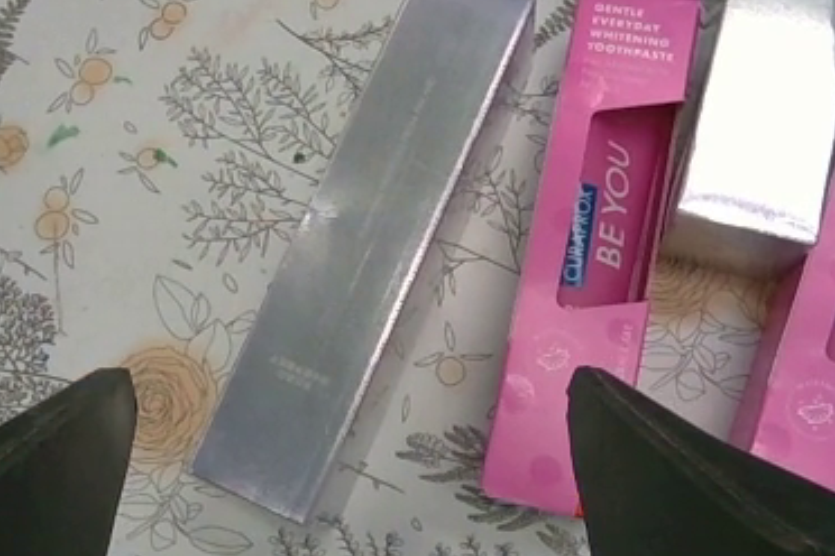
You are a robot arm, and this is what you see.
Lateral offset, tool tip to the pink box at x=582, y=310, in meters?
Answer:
Something like 0.065 meters to the right.
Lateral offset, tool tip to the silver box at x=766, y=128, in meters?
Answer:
Something like 0.115 meters to the right.
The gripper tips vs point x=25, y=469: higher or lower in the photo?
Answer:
The gripper tips are higher in the photo.
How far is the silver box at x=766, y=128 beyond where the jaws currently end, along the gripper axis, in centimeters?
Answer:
Approx. 10.7 centimeters.
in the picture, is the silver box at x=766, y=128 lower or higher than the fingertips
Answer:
The silver box at x=766, y=128 is higher in the picture.
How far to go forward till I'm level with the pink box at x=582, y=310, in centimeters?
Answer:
Something like 7.1 centimeters.
